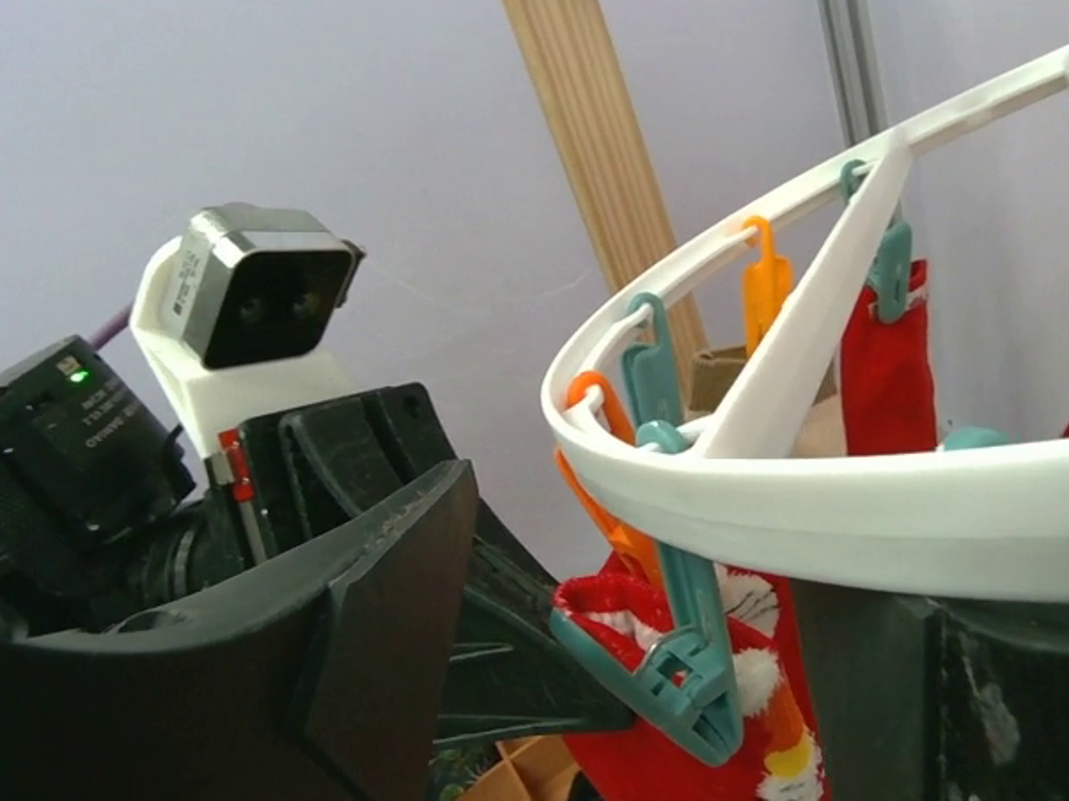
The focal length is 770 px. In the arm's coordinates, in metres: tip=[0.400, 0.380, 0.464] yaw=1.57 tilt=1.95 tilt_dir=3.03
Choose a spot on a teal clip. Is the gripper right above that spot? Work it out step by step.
Teal clip: at (676, 690)
Going straight down, the gripper lands at: (622, 478)
Error right in the picture ≈ -0.004 m
Error up in the picture ≈ -0.002 m
Picture right, in the arm's axes = (cos(yaw), sin(yaw)) = (cos(1.57), sin(1.57)) = (0.001, 1.000)
Picture up, in the arm's axes = (-sin(yaw), cos(yaw)) = (-1.000, 0.001)
Move = error right × picture right + error up × picture up = -0.004 × (0.001, 1.000) + (-0.002) × (-1.000, 0.001) = (0.002, -0.004) m
New position = tip + move = (0.400, 0.380) + (0.002, -0.004) = (0.402, 0.376) m
Distance to move = √(0.002² + (-0.004)²) = 0.004 m
Lined up (within 0.02 m)? 0.004 < 0.02, so yes
